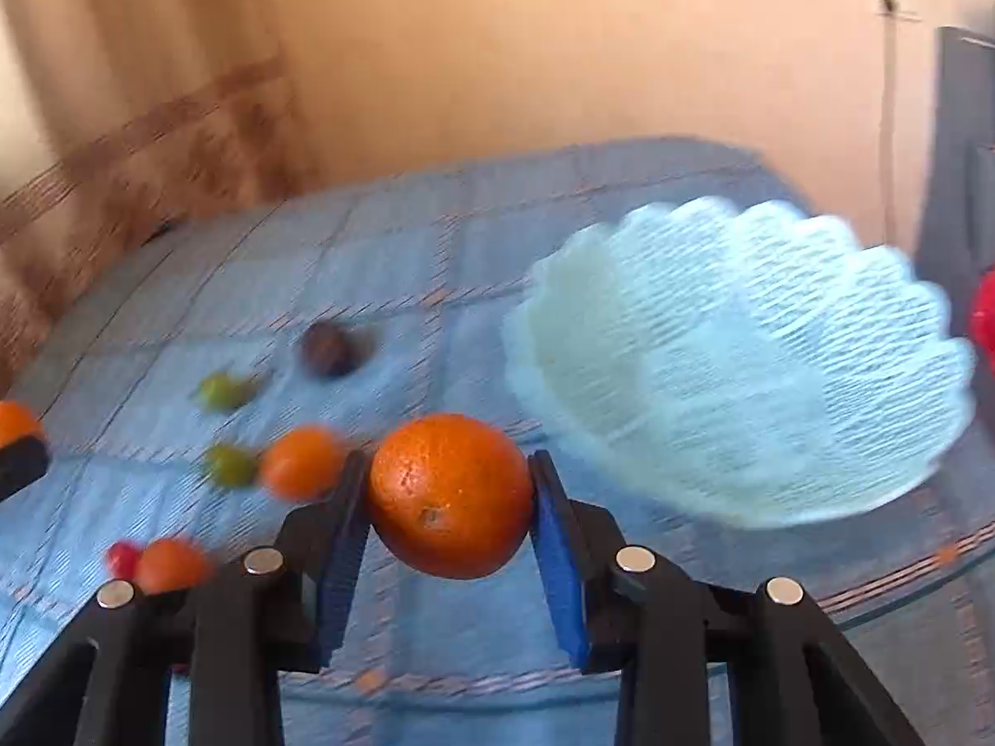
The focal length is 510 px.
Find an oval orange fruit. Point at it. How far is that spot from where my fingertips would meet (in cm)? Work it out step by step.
Where the fingertips would meet: pixel (448, 479), depth ~ 12.9 cm
Oval orange fruit: pixel (448, 481), depth ~ 10.0 cm
Forward = object depth - fingertip depth = 10.0 - 12.9 = -2.9 cm
Right of the fingertips ~ 0.0 cm
Down from the fingertips ~ -0.8 cm
Total distance = sqrt(forward**2 + right**2 + down**2) = sqrt((-2.9)**2 + 0.0**2 + (-0.8)**2) = 3.0 cm
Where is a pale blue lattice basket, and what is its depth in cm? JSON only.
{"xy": [753, 370], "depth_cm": 22.8}
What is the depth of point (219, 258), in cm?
51.1
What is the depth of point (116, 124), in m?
0.601
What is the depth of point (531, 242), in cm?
38.7
